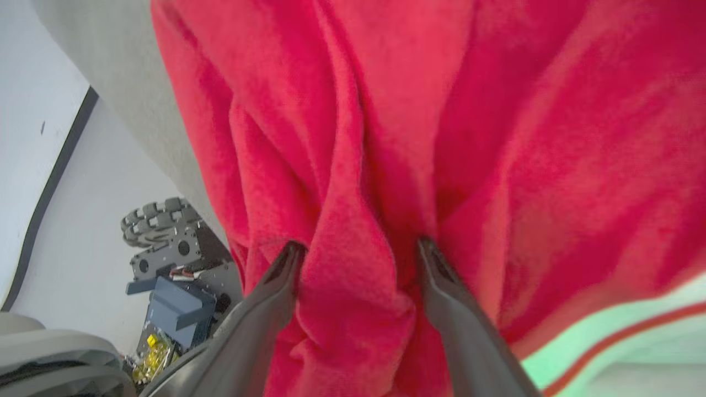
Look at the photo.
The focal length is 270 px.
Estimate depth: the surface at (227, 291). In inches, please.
15.5 inches
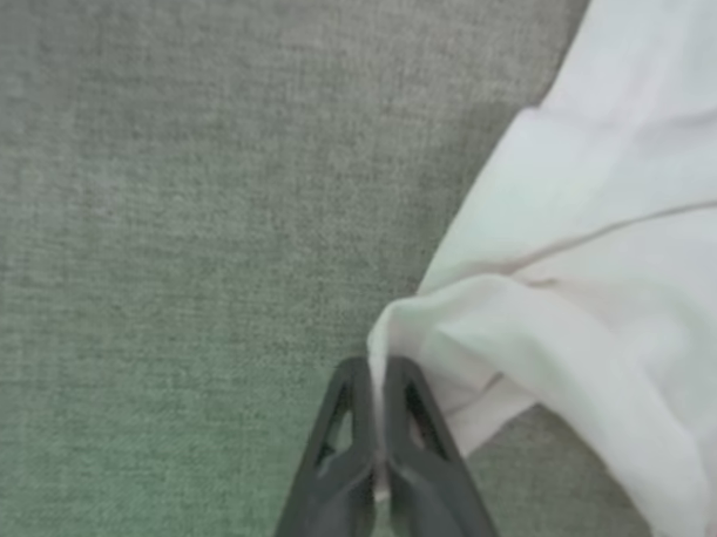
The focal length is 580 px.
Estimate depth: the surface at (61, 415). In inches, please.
4.1 inches
